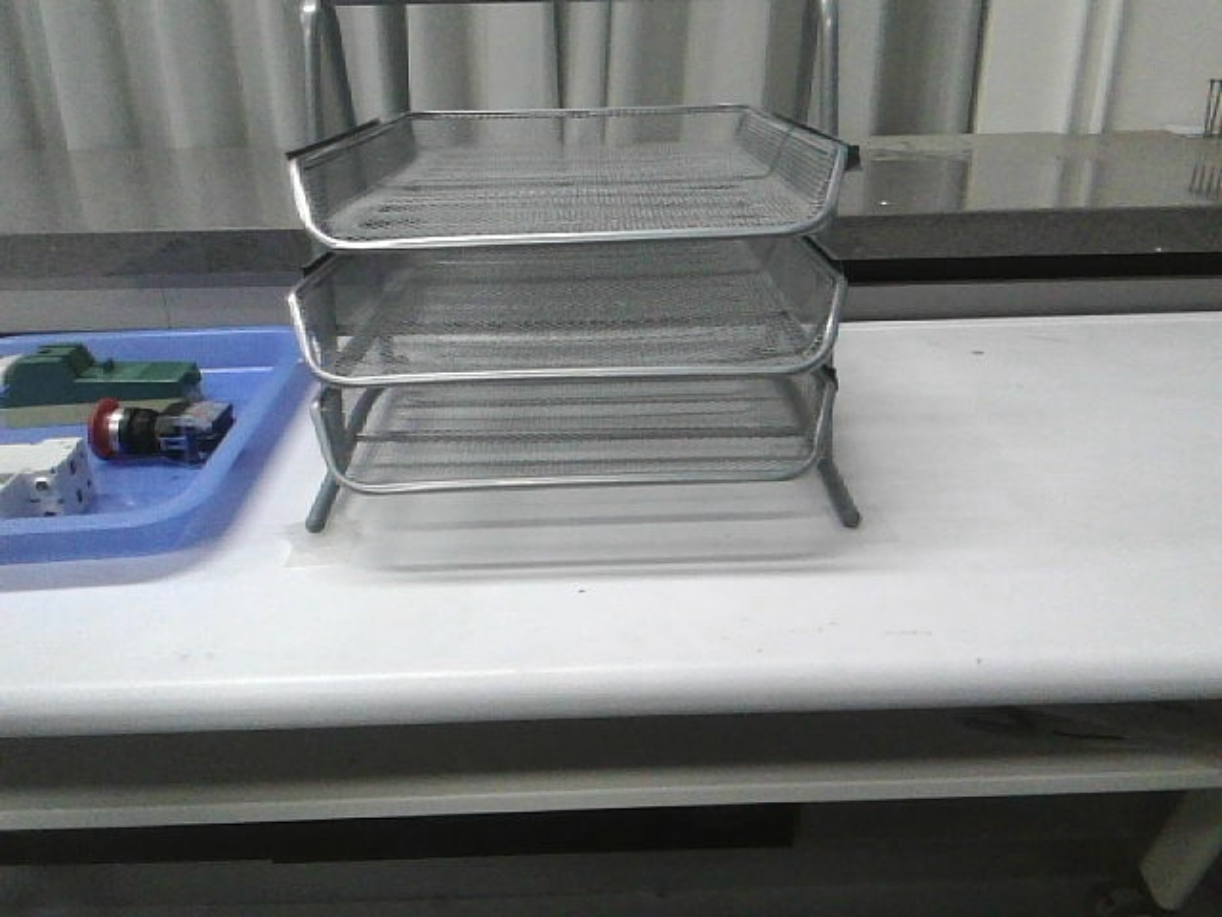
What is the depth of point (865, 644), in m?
0.41
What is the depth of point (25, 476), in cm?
49.1
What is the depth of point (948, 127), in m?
1.37
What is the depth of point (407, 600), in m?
0.44
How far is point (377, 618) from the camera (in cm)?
43.0
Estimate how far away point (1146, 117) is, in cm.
135.4
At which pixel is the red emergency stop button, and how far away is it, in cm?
(180, 430), 57.0 cm
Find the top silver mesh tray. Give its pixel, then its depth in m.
(550, 155), 0.715 m
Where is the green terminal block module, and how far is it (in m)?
(60, 386), 0.625 m
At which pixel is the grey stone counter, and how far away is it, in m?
(948, 197), 1.406 m
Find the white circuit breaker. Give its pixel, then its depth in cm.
(52, 478), 49.4 cm
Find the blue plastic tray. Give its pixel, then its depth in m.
(146, 509), 0.536 m
